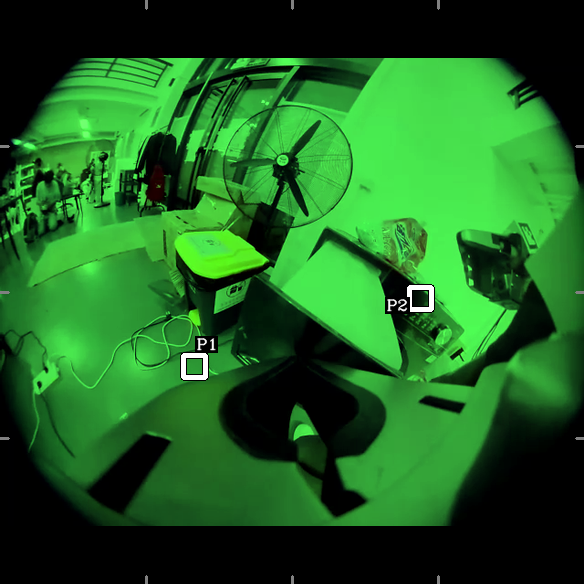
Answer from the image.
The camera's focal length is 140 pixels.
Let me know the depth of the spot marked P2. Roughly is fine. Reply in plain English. It's 30 centimeters away.
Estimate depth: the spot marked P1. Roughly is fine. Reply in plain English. Its depth is about 63 centimeters.
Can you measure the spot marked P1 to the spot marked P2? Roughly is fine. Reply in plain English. Approximately 106 centimeters.
